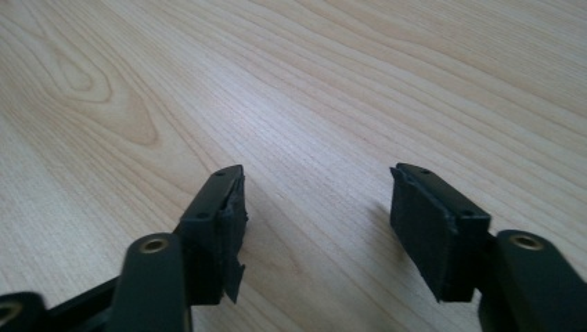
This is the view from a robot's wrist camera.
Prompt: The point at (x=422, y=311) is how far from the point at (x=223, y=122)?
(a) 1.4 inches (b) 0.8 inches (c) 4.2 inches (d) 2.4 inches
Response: (c) 4.2 inches

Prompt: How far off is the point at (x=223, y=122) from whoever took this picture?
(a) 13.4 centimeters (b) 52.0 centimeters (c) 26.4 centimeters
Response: (a) 13.4 centimeters

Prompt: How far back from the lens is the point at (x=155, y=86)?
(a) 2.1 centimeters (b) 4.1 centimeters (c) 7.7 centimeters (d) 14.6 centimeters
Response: (d) 14.6 centimeters

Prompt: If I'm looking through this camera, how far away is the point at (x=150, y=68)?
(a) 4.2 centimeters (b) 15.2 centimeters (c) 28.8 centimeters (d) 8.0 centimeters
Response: (b) 15.2 centimeters

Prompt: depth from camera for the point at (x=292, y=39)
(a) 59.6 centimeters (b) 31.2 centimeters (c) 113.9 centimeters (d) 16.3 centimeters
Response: (d) 16.3 centimeters

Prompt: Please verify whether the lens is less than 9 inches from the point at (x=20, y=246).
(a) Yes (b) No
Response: (a) Yes

